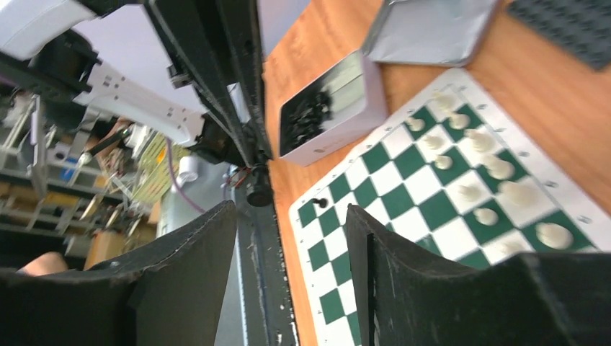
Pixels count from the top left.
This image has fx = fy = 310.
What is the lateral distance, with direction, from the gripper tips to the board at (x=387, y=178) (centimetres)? Right by 11.7 centimetres
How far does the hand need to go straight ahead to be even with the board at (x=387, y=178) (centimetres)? 17.1 centimetres
